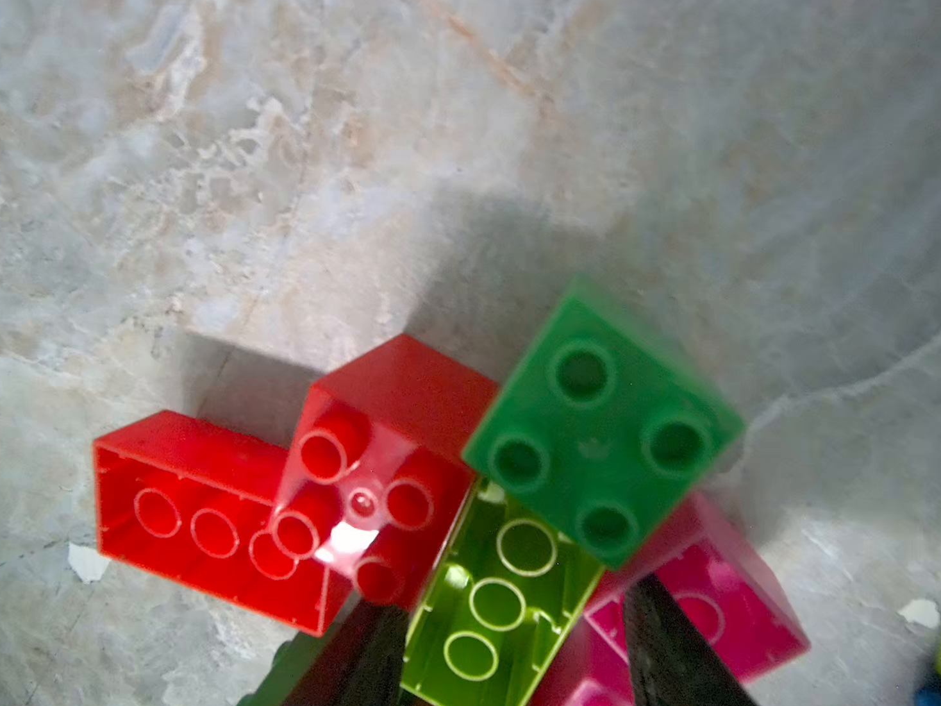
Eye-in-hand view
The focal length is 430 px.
Filling the blank in 'the pink brick at (711, 605) is to the ___ of the lime brick at (481, 646)', which word makes it true, left or right? Answer in JSON.
Answer:
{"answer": "right"}
Seen from the reverse side of a transparent slide of this photo, which side of the long red brick at (192, 497) is the pink brick at (711, 605) on: left or right? Answer in JSON.
Answer:
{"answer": "left"}
To approach the long red brick at (192, 497) from the side facing the square red brick at (379, 472), do I come in from the left or right, in the camera view? Answer in JSON.
Answer:
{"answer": "right"}
If the dark green brick at (604, 424) and the square red brick at (379, 472) were packed into a tray keeping their left-to-right order from the photo, which end would the square red brick at (379, 472) go in, left or right? Answer in JSON.
Answer:
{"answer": "left"}
If a second camera were placed far out along the first camera's view direction, facing back at it, which object would it see as more distant, the dark green brick at (604, 424) or the long red brick at (192, 497)? Answer in JSON.
Answer:
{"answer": "the dark green brick"}
In a NumPy image array indexed as img[row, col] with row 0 at the top, is the row index of the pink brick at (711, 605) smaller than that of the dark green brick at (604, 424)? Answer in JSON.
Answer:
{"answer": "no"}
